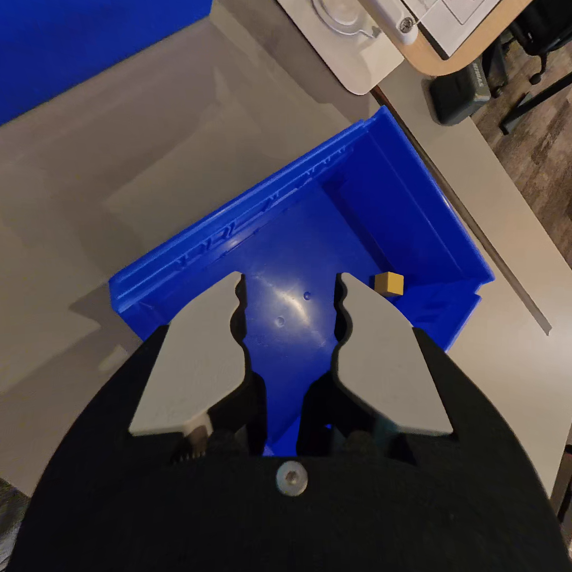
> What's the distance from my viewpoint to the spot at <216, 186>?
Around 11.5 in
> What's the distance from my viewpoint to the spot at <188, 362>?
Around 3.1 in
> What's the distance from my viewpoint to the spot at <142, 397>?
Around 2.7 in
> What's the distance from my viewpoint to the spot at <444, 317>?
Around 10.8 in
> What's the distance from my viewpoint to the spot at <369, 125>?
Around 10.6 in
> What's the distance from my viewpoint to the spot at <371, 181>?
Around 12.3 in
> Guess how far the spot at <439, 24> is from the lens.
Around 11.0 in
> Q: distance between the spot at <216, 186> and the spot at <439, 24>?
Around 11.1 in
